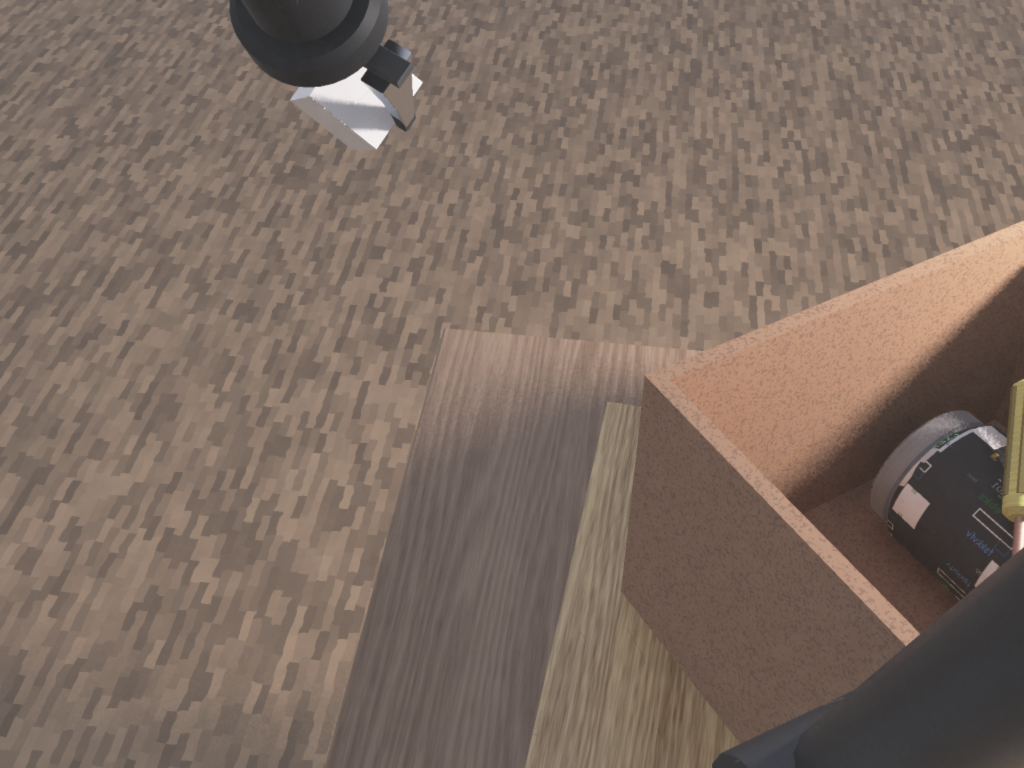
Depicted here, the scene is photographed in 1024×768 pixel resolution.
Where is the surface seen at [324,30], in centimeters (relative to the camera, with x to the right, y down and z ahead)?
(-8.7, -16.4, 52.7)

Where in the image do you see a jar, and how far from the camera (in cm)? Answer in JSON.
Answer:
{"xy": [948, 499], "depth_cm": 60.7}

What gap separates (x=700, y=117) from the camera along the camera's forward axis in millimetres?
2331

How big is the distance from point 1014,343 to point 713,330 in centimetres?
114.7

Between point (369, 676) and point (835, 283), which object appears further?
point (835, 283)

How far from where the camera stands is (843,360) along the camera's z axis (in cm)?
60.4

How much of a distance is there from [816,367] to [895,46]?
2.219m

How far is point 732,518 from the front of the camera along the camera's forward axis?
510mm

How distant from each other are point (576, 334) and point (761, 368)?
1.269 m

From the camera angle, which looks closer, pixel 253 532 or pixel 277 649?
pixel 277 649

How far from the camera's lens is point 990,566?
58.6 centimetres

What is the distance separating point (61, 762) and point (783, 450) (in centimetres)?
101.7

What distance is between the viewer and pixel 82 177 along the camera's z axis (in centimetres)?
216.8

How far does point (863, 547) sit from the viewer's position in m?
0.673

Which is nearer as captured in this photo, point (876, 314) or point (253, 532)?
point (876, 314)

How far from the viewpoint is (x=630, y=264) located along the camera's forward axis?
77.56 inches

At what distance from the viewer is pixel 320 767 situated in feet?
4.223

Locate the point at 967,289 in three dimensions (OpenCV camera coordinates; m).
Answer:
(0.252, -0.052, 0.626)
